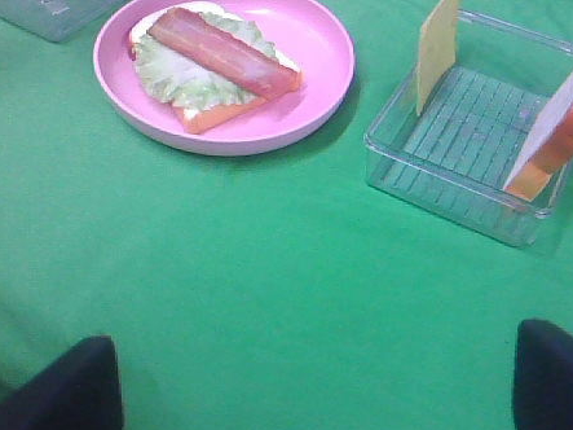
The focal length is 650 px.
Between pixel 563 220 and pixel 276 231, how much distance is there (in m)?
0.207

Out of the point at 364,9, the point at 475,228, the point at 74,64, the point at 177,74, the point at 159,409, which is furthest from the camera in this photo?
the point at 364,9

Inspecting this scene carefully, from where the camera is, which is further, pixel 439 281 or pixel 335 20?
pixel 335 20

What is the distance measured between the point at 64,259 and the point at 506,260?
11.43 inches

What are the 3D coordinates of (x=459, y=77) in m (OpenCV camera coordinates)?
(0.151, -0.120, 0.559)

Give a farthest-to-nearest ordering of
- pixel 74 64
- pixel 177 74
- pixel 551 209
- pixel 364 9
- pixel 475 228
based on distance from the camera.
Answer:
pixel 364 9 > pixel 74 64 > pixel 177 74 > pixel 475 228 > pixel 551 209

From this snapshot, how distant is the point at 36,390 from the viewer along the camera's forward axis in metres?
0.096

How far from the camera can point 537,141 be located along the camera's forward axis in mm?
439

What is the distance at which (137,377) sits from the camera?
37.0 cm

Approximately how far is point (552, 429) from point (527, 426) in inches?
0.41

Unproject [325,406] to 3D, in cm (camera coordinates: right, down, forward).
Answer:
(2.2, 10.7, 36.4)

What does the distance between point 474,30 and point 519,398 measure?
52.1 cm

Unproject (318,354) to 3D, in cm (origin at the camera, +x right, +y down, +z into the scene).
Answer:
(1.9, 8.2, 38.4)

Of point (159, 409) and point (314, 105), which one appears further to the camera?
point (314, 105)

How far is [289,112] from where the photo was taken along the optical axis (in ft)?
1.680

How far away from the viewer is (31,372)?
386 mm

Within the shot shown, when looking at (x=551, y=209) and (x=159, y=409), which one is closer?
(x=159, y=409)

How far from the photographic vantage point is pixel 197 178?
466 mm

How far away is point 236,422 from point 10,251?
184 mm

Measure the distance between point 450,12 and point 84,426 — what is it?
0.493 meters

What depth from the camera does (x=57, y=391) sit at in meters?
0.095

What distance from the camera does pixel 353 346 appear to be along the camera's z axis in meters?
0.388

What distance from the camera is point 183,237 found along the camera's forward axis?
43.2 centimetres
